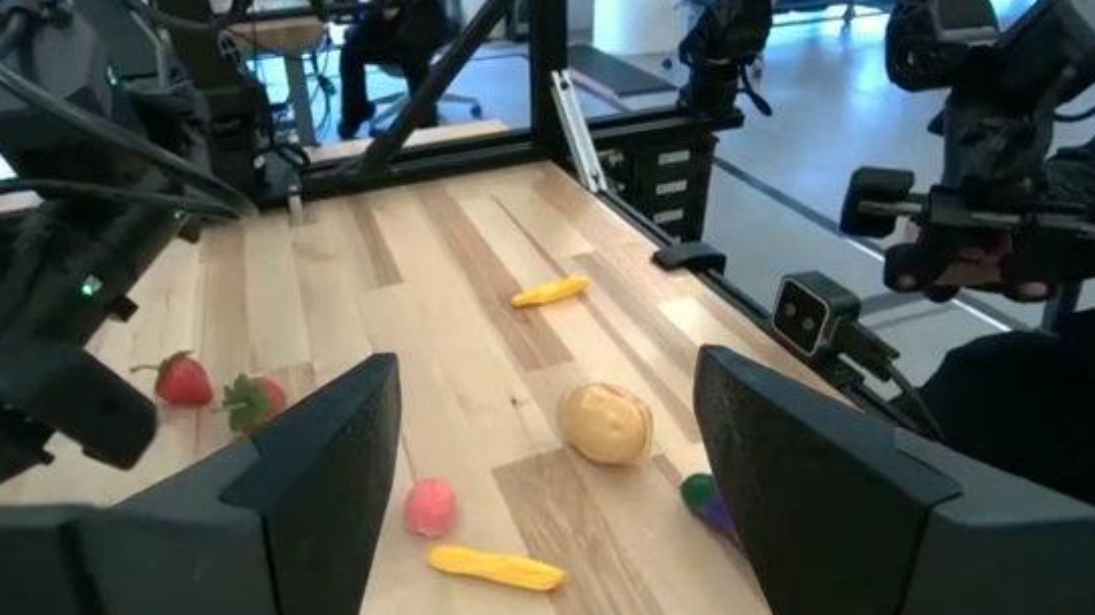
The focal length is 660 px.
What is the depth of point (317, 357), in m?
0.48
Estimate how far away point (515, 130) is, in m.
0.85
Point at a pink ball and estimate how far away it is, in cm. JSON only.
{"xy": [430, 501], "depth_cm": 33.8}
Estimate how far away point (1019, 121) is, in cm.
42.4
